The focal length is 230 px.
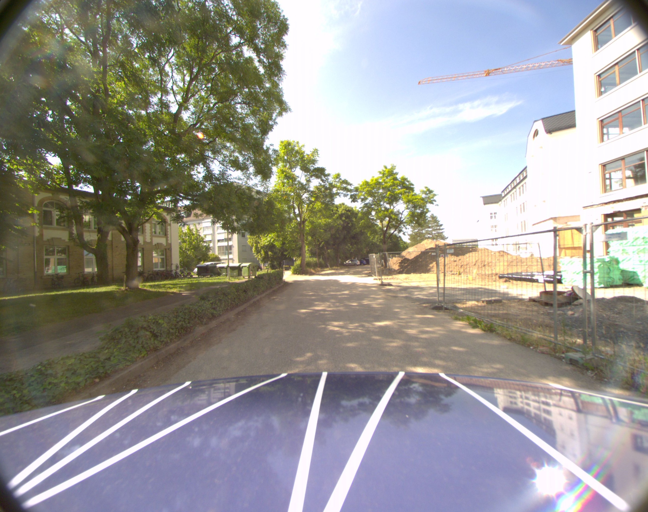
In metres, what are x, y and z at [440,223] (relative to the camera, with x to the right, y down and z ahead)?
(39.79, -12.25, 78.84)

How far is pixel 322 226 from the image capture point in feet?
94.6

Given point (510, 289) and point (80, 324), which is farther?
point (510, 289)

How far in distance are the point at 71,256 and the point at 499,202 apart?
294 feet

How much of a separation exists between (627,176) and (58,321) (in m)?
38.2

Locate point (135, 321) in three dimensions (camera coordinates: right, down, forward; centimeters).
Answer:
(-524, 172, 627)

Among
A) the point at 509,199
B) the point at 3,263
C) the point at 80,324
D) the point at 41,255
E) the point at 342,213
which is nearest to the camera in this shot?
the point at 80,324

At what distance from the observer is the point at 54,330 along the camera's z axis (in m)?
5.73

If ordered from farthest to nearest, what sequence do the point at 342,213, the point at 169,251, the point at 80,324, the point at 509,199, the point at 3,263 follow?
the point at 509,199 > the point at 342,213 > the point at 169,251 > the point at 3,263 > the point at 80,324

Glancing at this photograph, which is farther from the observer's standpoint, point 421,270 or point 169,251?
point 169,251

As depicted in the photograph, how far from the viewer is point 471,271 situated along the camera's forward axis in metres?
18.5

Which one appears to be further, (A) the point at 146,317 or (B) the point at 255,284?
(B) the point at 255,284

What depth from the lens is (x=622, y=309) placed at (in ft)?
16.5

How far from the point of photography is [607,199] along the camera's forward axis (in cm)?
1855

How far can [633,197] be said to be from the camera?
17.1 m

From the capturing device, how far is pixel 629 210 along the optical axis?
1741cm

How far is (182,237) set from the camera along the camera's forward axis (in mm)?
40096

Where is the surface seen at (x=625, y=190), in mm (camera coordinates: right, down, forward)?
(22914, -5147, 17346)

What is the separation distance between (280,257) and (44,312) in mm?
32162

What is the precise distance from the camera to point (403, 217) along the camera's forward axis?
25.8 m

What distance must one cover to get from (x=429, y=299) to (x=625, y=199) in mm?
21092

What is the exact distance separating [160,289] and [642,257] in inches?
943

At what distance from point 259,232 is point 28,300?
11.4 meters
